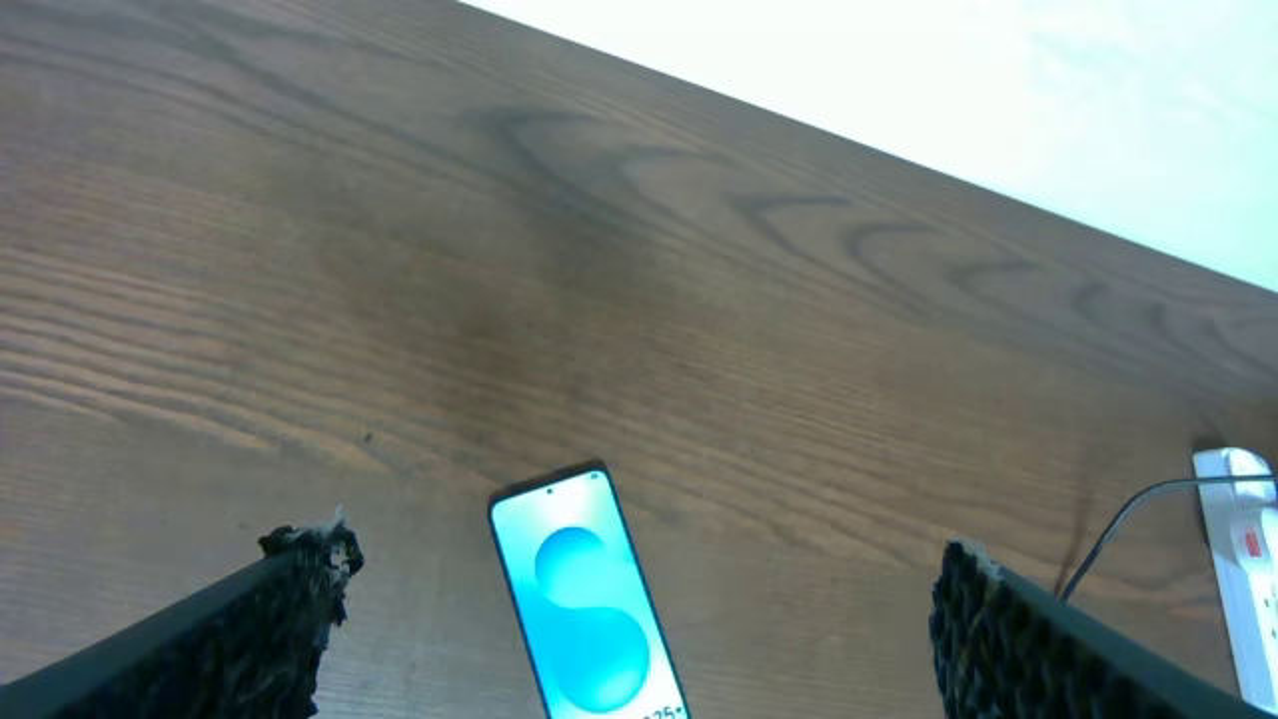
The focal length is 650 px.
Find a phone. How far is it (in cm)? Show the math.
Location: (602, 660)
Opposite edges: (521, 627), (646, 585)
Size in pixels = sqrt((646 - 521)^2 + (627 - 585)^2) = 132 px
Actual size: about 7.5 cm
Depth = focal length * actual size / size in pixels = 650 * 7.5 / 132 = 36.9 cm
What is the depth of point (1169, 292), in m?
0.636
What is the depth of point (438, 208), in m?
0.431
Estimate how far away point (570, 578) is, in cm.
37.2
